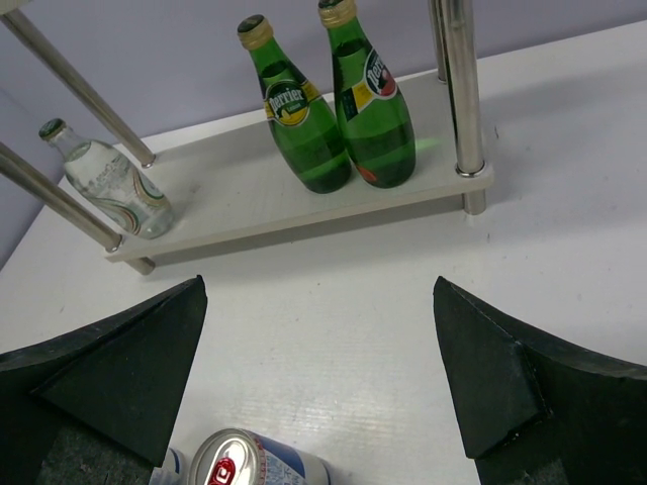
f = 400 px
<question>Looking at the image, how far left or right of the fingertips is the can at pixel 237,457 (mm)? Roughly is fine.</question>
<answer>54mm to the left</answer>
<question>How far forward along the tool axis does the green bottle at pixel 304,128 sit relative to the gripper's fingertips (mm)? Roughly is fine.</question>
<answer>242mm</answer>
<question>Are the gripper and the green bottle at pixel 304,128 aligned to within 40mm? Answer yes or no.</question>
<answer>no</answer>
